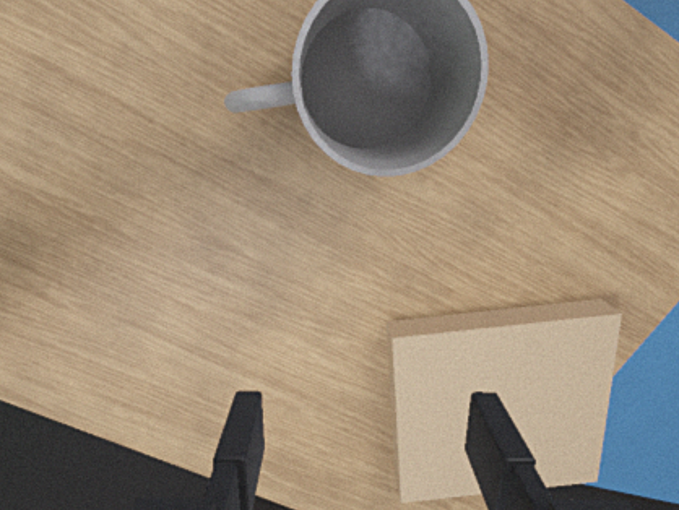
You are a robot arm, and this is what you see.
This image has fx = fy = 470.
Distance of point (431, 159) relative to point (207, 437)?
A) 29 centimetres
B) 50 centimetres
A) 29 centimetres
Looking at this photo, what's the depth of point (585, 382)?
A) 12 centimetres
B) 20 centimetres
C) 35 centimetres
C) 35 centimetres
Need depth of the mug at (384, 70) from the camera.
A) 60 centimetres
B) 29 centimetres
B) 29 centimetres
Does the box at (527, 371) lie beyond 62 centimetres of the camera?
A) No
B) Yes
A) No
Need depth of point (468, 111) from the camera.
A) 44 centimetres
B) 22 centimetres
B) 22 centimetres
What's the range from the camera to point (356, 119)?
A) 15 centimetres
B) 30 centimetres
B) 30 centimetres
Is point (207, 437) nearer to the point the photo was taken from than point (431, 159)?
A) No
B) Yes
A) No
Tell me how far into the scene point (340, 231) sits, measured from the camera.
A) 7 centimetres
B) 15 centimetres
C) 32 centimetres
C) 32 centimetres
